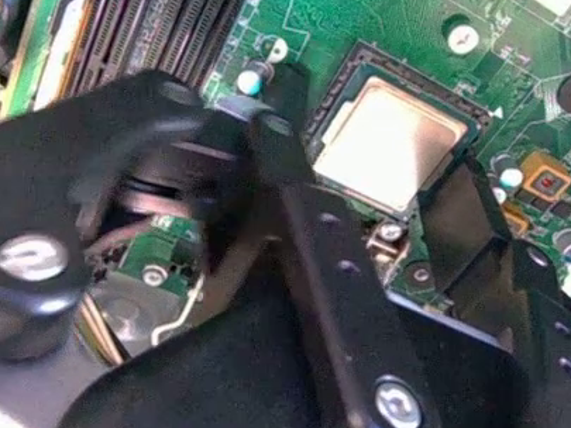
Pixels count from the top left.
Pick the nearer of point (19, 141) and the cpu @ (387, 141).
point (19, 141)
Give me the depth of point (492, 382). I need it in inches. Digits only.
3.3
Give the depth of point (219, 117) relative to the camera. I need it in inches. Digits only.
4.2
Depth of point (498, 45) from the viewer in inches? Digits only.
5.3
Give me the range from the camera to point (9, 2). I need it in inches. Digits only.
4.0
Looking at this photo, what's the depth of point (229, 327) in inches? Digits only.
2.8
